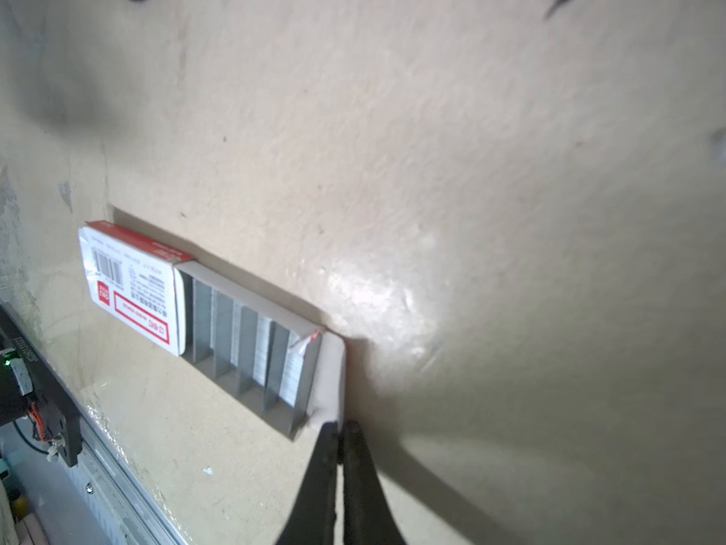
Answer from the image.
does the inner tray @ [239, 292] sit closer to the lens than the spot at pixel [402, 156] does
No.
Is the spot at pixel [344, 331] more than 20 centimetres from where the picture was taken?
No.
